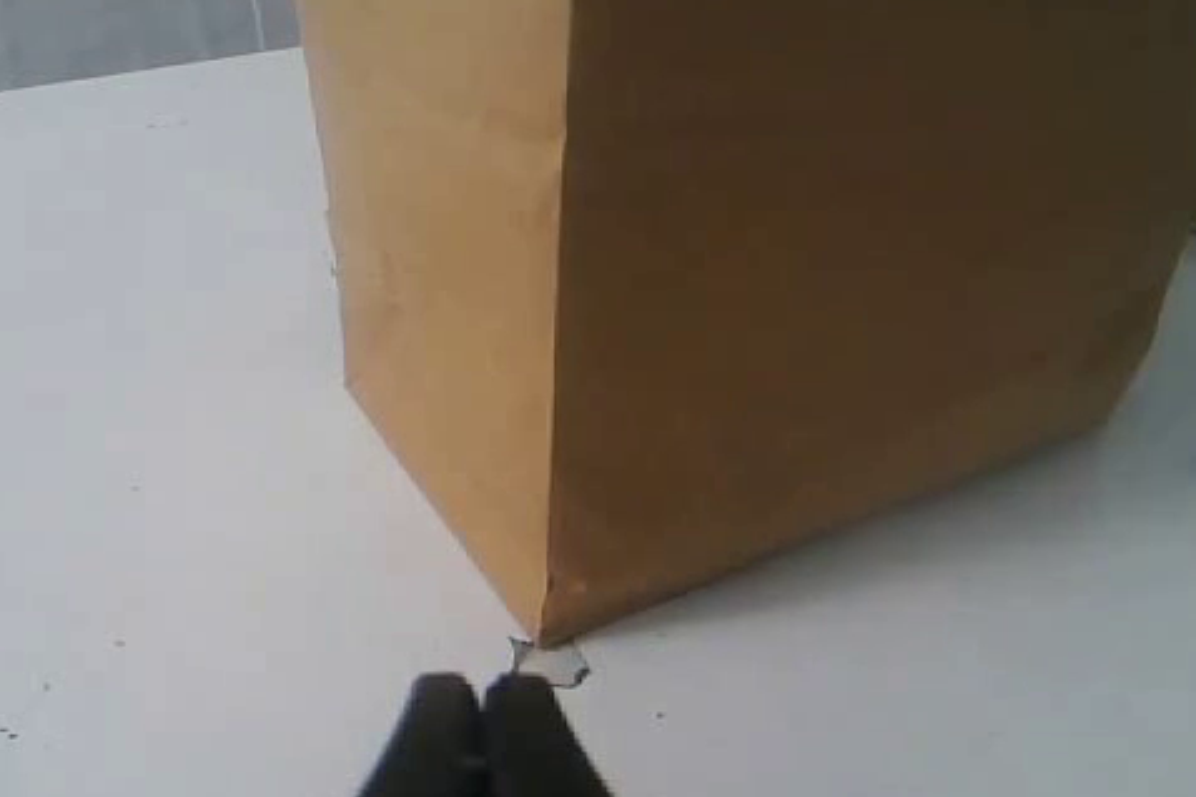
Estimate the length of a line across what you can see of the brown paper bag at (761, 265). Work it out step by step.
True size ≈ 22.4 cm
Edges: (339, 265), (1172, 265)
Apparent size = 1172 − 339 = 833 px
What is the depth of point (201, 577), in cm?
35.6
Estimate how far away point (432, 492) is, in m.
0.365
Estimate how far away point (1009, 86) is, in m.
0.256
